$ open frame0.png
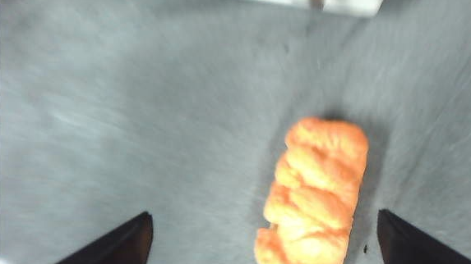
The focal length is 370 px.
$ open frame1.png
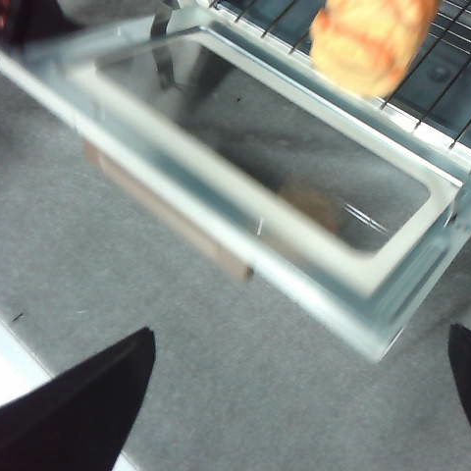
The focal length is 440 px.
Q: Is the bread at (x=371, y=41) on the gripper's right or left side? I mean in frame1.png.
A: right
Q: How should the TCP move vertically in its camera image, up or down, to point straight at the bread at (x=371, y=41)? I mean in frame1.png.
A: up
